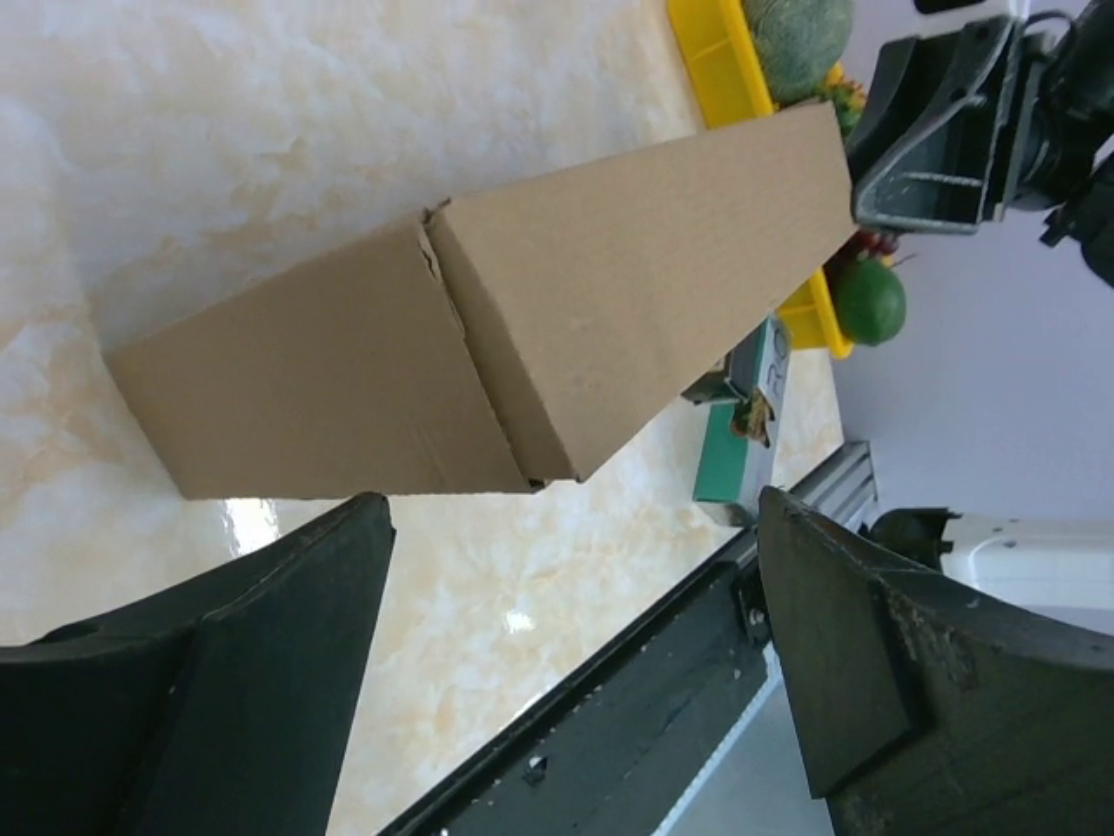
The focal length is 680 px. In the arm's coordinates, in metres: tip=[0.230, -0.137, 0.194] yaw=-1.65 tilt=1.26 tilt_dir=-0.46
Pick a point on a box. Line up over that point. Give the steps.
Box: pixel (496, 338)
Spot straight below the gripper: (225, 530)
Gap right in the picture ≈ -0.026 m (as if seen from straight overhead; perspective puts the point's pixel right of the landing spot)
Gap up in the picture ≈ 0.031 m
Picture right, in the arm's axes = (cos(yaw), sin(yaw)) = (cos(-1.65), sin(-1.65)) = (-0.079, -0.997)
Picture up, in the arm's axes = (-sin(yaw), cos(yaw)) = (0.997, -0.079)
Move = gap right · picture right + gap up · picture up = -0.026 · (-0.079, -0.997) + 0.031 · (0.997, -0.079) = (0.033, 0.023) m
New position = tip + move = (0.230, -0.137) + (0.033, 0.023) = (0.263, -0.114) m
Length of the move = √(0.033² + 0.023²) = 0.040 m
Lined up to begin with (within 0.02 m)? 0.040 ≥ 0.02, so no
